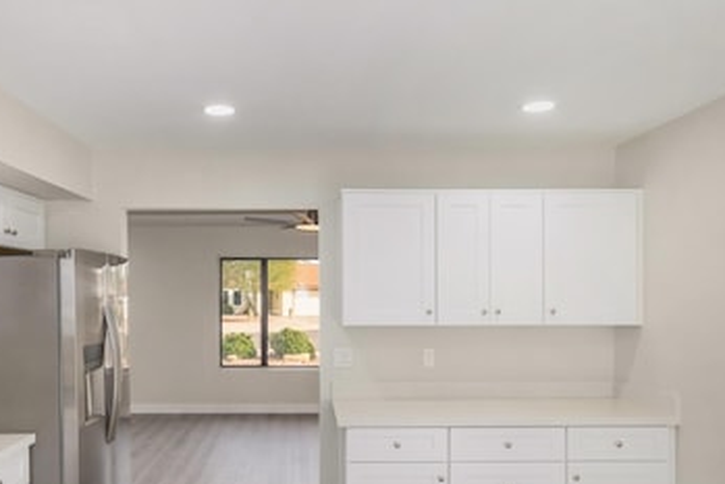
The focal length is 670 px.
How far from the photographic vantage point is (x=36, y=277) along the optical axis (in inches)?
118

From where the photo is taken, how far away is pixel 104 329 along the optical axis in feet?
11.2

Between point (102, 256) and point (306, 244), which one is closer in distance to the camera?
point (102, 256)

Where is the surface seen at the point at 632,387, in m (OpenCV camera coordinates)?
(1.59, 0.87, 4.07)

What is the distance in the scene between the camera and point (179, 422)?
789 cm

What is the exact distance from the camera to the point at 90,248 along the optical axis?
13.3ft

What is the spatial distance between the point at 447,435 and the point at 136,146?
247cm

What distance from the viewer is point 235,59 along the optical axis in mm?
2589

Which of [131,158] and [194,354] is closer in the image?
[131,158]

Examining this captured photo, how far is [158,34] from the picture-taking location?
2.31m

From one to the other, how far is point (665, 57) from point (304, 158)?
216cm

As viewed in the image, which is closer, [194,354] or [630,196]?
[630,196]

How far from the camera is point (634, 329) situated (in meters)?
4.09

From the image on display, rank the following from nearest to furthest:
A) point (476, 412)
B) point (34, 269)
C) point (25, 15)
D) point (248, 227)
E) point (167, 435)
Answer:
point (25, 15) → point (34, 269) → point (476, 412) → point (167, 435) → point (248, 227)

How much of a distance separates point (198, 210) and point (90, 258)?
1035 mm

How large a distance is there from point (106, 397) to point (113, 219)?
122 cm

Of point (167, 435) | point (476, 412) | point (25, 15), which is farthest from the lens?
point (167, 435)

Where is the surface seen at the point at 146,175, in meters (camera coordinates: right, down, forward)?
(-1.37, -0.42, 4.17)

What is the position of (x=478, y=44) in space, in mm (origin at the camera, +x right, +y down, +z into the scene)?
(413, -711, 2547)

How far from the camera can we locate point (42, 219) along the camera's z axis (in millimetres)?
3985

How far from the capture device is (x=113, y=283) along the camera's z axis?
3615mm

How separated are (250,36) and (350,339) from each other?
2.27 metres

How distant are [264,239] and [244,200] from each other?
450cm
